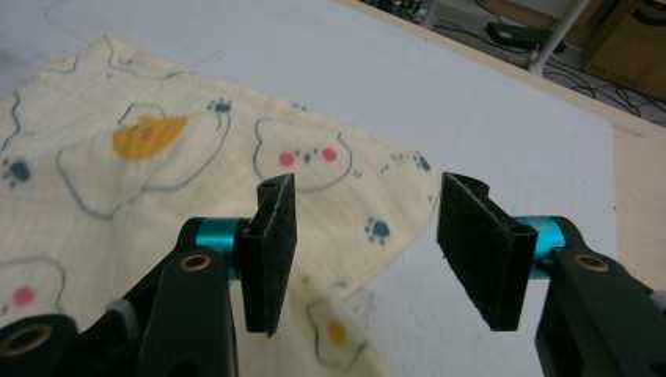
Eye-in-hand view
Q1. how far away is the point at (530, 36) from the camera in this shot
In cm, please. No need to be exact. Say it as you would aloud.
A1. One hundred ninety-five centimetres

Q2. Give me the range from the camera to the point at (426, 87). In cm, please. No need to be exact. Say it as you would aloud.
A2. Thirty-one centimetres

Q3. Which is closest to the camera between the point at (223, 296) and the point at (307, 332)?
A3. The point at (223, 296)

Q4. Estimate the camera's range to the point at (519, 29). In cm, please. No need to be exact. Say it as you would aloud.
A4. Two hundred centimetres

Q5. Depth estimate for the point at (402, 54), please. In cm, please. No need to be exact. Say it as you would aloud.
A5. Thirty-four centimetres

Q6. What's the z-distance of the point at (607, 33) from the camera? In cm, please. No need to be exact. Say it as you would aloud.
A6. One hundred seventy-seven centimetres

